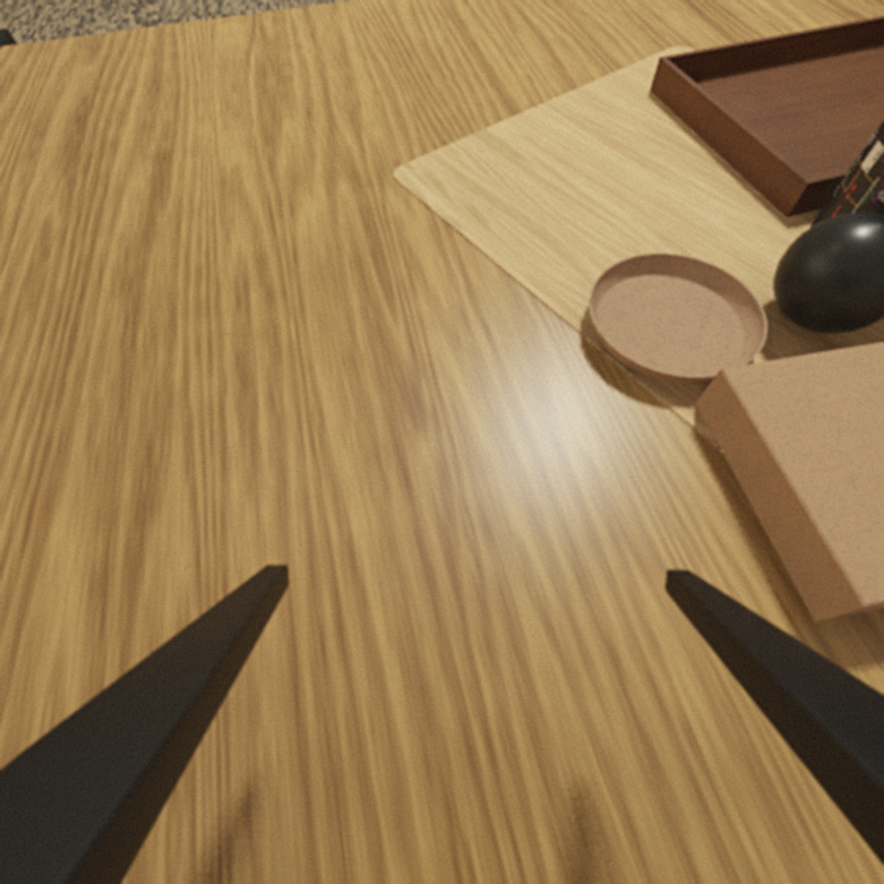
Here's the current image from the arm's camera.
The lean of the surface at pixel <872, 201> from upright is 0 degrees.
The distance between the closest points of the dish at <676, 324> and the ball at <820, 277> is 0.3 inches.
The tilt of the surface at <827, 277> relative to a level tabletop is 64 degrees.
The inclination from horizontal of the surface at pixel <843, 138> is 0 degrees.
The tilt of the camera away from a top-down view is 31 degrees.
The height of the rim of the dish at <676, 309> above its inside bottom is 0.4 inches.
